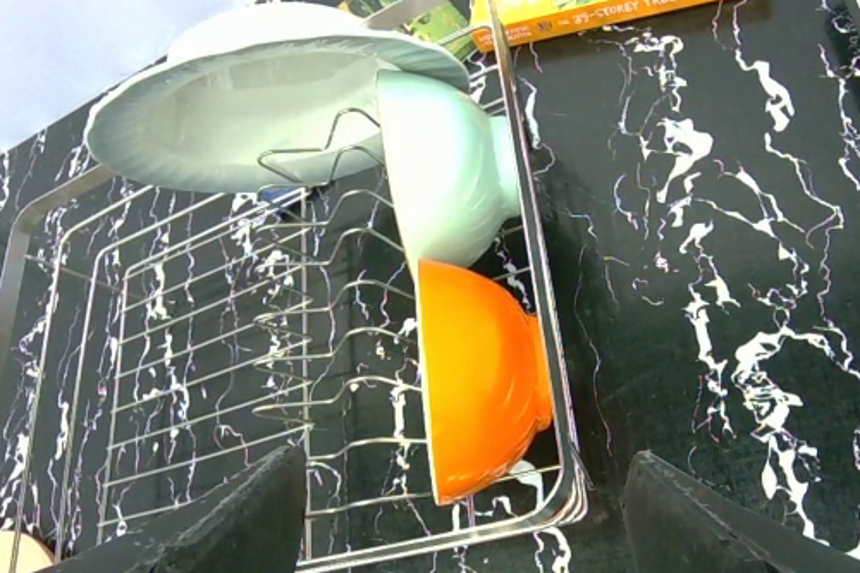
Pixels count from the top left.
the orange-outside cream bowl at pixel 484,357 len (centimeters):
9.3
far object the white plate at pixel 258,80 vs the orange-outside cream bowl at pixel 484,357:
white plate
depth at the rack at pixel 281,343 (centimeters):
50.1
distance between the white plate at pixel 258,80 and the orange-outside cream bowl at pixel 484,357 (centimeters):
20.7
